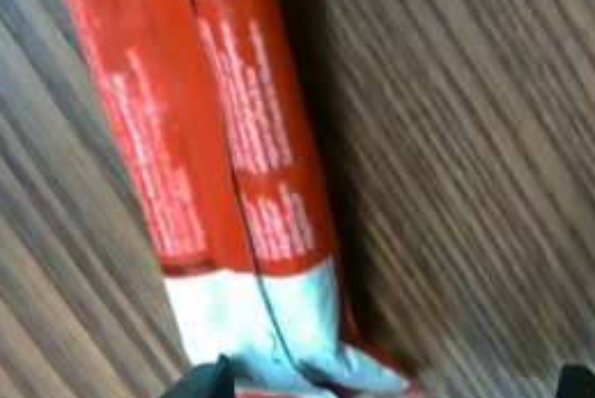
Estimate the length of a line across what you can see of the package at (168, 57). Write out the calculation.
Physical size ≈ 2.5 cm
Opposite edges: (97, 83), (279, 18)
Size in the image = √((279 − 97)² + (83 − 18)²) = 193 px
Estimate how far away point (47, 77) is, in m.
0.105
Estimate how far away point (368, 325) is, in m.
0.106
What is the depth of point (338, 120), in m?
0.100
